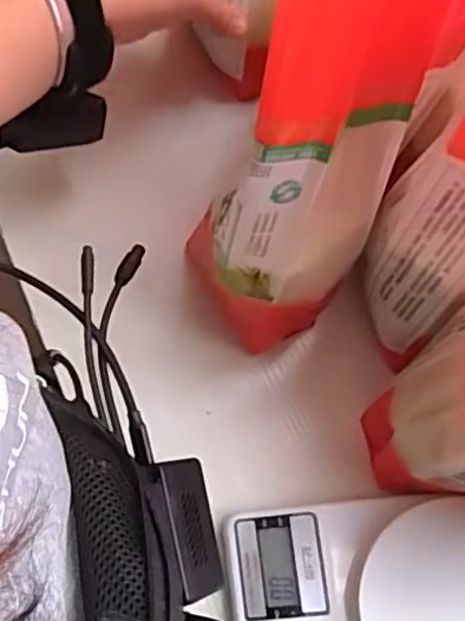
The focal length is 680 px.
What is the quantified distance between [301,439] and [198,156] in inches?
9.00

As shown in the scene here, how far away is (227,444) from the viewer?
1.556 feet

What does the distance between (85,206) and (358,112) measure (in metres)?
0.229

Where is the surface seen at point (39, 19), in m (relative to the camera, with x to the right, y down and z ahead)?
(-0.103, -0.148, 0.389)

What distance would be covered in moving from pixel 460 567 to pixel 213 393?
0.197 meters

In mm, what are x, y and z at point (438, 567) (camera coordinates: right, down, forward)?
(129, 162, 427)

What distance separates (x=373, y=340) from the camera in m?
0.509

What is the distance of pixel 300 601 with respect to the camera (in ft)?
1.375

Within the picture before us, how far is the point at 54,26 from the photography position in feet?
1.306

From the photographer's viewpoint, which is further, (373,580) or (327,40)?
(373,580)

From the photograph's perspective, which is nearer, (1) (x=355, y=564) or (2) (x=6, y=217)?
(1) (x=355, y=564)

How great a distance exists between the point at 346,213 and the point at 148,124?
20.5cm

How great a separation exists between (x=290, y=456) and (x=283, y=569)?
3.25 inches

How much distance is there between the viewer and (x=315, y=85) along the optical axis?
13.28 inches

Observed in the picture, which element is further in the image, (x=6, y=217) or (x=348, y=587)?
(x=6, y=217)

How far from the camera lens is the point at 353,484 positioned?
47.0 centimetres

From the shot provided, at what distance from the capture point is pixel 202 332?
51.2 cm

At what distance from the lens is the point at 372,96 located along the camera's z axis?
37.4cm

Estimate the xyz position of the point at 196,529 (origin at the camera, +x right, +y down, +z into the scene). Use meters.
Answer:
(-0.018, 0.116, 0.349)

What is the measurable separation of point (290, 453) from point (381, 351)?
0.312 ft

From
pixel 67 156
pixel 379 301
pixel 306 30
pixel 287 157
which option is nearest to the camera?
pixel 306 30

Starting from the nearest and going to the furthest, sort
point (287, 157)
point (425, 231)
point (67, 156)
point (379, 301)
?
point (287, 157) < point (425, 231) < point (379, 301) < point (67, 156)

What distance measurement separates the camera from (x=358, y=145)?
0.397m
